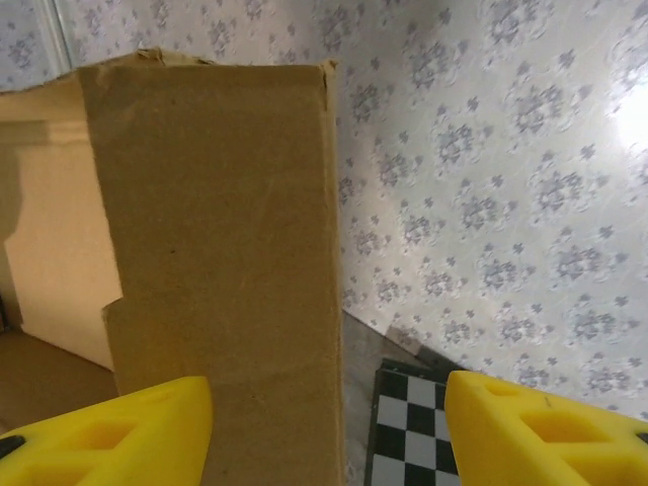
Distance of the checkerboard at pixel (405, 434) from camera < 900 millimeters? yes
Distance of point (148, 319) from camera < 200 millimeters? yes
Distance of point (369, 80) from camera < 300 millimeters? no
